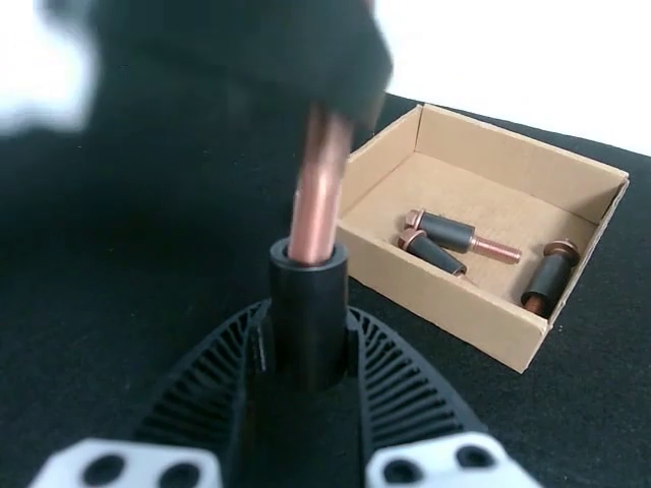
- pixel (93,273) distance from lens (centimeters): 30.7
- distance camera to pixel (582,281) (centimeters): 29.4
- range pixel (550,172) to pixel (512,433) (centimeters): 18.4
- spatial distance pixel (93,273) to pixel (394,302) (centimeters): 19.8
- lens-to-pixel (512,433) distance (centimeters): 22.5
